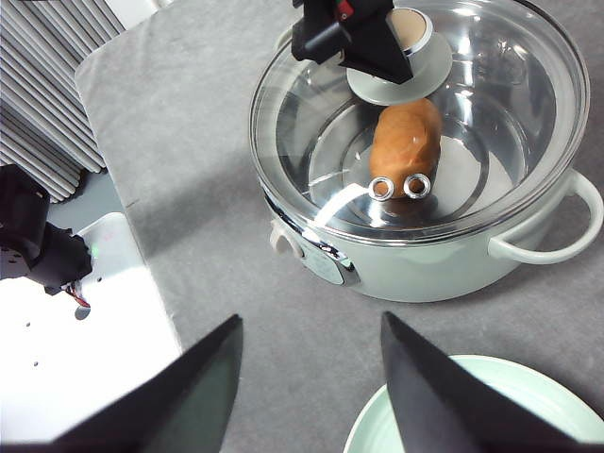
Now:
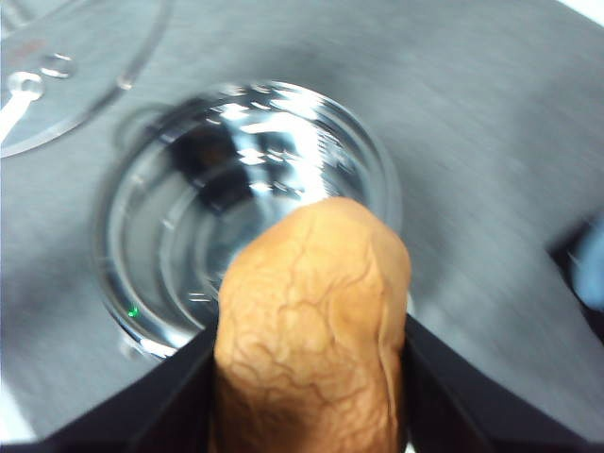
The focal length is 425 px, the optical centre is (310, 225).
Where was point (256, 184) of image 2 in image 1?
hidden
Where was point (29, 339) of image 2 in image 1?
[179, 247]
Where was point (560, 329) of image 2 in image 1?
out of view
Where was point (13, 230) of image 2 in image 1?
[173, 155]
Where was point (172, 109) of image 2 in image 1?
hidden
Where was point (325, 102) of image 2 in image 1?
out of view
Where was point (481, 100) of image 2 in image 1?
out of view
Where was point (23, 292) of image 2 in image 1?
[177, 207]
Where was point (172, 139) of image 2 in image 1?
hidden
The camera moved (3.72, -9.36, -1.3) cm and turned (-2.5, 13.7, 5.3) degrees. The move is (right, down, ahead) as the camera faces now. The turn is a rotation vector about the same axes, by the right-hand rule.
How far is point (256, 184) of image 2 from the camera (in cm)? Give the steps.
In image 1: hidden, so can't triangulate
Estimated depth ≈ 43.5 cm
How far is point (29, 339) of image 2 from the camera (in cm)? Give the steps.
In image 1: (179, 247)
Lens distortion: small
Without the rotation = (179, 247) rotated by (2.5, -13.7, -5.3) degrees = (59, 248)
Parallax in y = 248 − 339 = -91 px
Pixels from centre = 248 − 225 = 23 px
Depth = (focal length × move down − pixels from centre × move ahead) ÷ parallax = (425 × (-9.36) − 23 × (-1.3)) ÷ (-91) = (-3978 − (-29.9)) ÷ (-91) = -3948.1 ÷ (-91) = 43.4 cm
